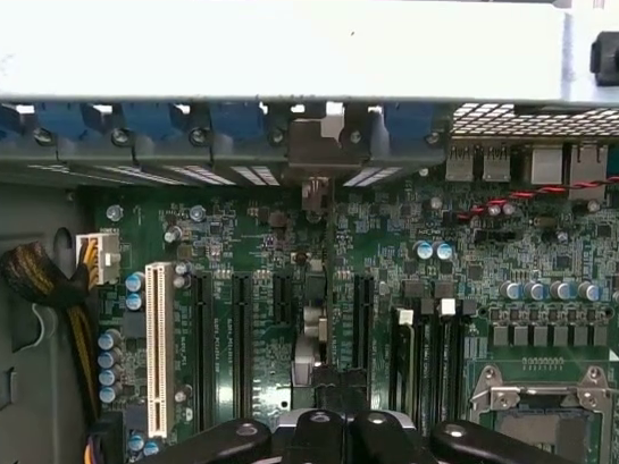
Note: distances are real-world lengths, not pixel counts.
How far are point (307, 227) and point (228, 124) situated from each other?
122 mm

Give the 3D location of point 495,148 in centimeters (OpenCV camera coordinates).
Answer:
(8.7, -3.9, 20.8)

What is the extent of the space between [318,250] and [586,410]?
0.16 metres

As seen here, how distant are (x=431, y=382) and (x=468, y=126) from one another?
0.13 metres

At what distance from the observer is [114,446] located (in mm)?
216

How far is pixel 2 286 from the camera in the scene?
16.6 centimetres

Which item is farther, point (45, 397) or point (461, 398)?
point (461, 398)

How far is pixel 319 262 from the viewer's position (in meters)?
0.23

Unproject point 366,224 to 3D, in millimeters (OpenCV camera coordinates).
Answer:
(29, -4, 227)

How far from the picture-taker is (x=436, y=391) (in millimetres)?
227

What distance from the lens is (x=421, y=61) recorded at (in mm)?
76

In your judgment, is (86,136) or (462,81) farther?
(86,136)

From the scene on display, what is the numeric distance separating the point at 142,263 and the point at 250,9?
0.17m

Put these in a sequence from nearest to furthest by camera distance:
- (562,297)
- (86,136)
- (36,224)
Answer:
(86,136)
(36,224)
(562,297)

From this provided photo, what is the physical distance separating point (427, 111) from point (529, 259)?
0.16 m

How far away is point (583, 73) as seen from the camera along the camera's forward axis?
0.08 metres

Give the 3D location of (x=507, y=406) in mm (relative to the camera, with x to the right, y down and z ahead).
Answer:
(101, 89, 224)

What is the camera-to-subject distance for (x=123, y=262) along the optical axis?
22.4 cm

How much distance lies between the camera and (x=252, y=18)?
0.247 feet

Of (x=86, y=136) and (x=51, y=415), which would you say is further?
(x=51, y=415)

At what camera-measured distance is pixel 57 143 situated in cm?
11.5

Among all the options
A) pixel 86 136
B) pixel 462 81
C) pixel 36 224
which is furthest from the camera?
pixel 36 224

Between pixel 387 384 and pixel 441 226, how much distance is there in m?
0.09
